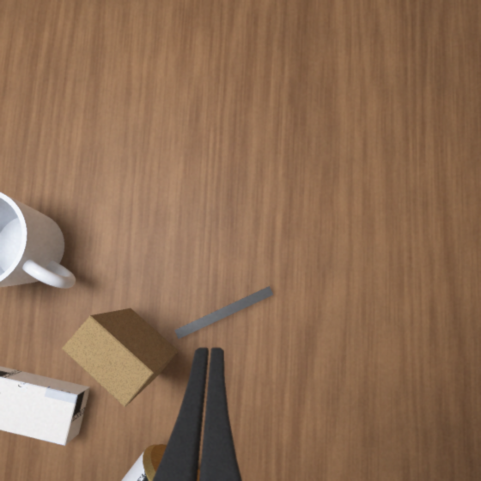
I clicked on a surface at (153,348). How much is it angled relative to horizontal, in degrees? 90
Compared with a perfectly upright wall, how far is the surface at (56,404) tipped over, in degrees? 90
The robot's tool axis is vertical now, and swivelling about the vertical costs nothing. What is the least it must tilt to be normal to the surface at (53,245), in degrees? 85
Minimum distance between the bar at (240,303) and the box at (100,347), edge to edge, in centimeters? 0.8
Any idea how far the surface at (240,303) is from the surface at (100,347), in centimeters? 12.6
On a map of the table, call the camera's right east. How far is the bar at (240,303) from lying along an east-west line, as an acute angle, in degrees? 25
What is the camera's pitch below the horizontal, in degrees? 83
